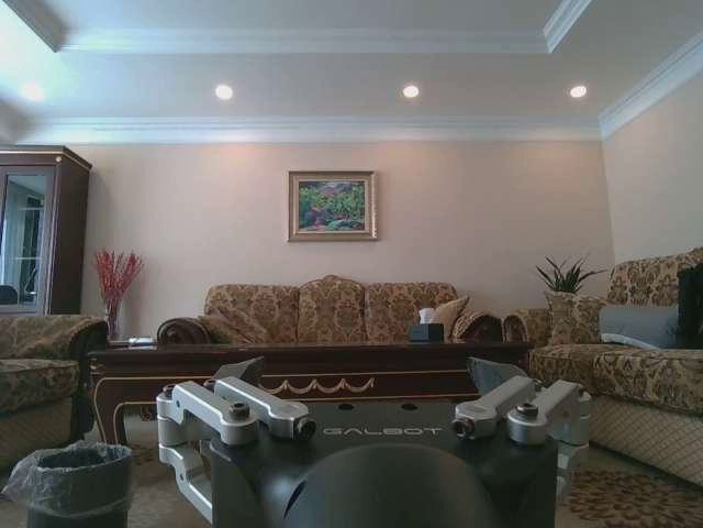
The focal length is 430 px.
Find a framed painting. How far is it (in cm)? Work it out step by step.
Position in the image: (331, 204)
Opposite edges: (289, 206), (375, 206)
Span in the image = 375 − 289 = 86 px
Physical span ≈ 77.0 cm
Depth = focal length × physical span ÷ span in the image = 430 × 77.0 ÷ 86 = 385.0 cm
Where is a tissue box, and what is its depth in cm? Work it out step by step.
Position in the image: (431, 332)
Opposite edges: (409, 332), (443, 332)
Span in the image = 443 − 409 = 34 px
Physical span ≈ 15.9 cm
Depth = focal length × physical span ÷ span in the image = 430 × 15.9 ÷ 34 = 201.1 cm
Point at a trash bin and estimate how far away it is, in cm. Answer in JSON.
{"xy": [77, 486], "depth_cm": 98.8}
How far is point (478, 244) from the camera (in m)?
3.87
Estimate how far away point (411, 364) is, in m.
1.65
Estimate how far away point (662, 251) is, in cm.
330.5
